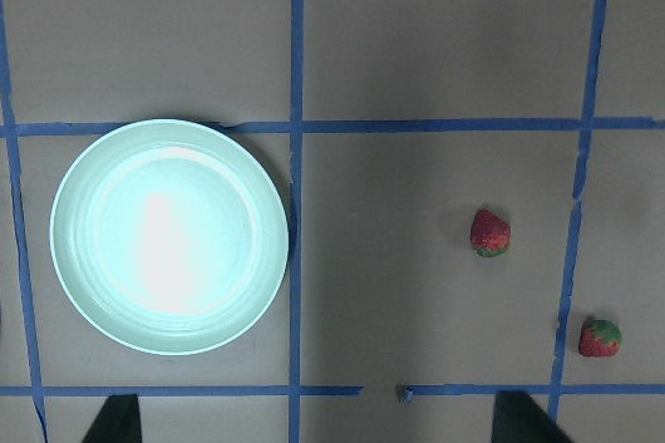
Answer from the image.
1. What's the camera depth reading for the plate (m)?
0.497
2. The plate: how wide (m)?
0.196
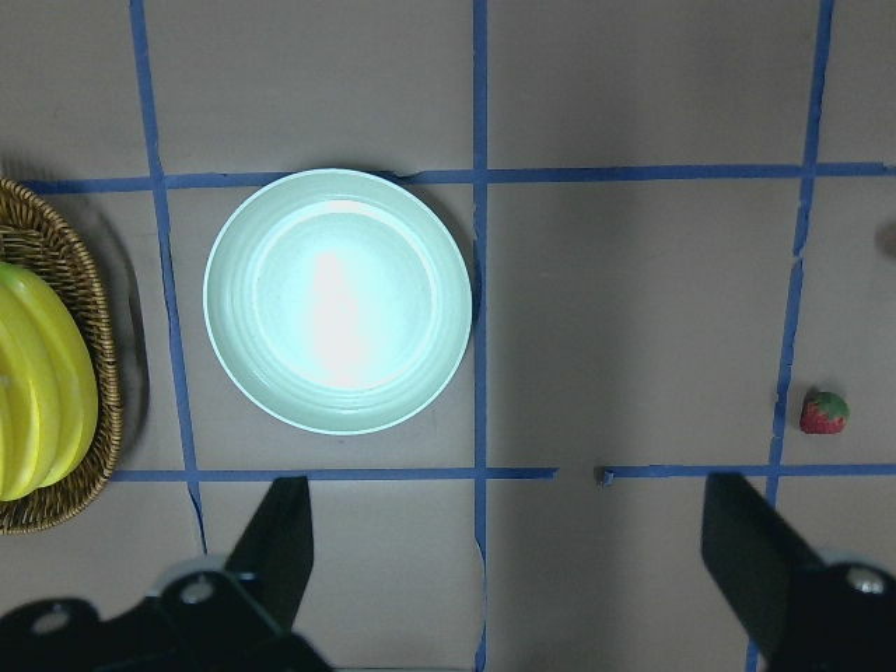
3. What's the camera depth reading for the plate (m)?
0.493
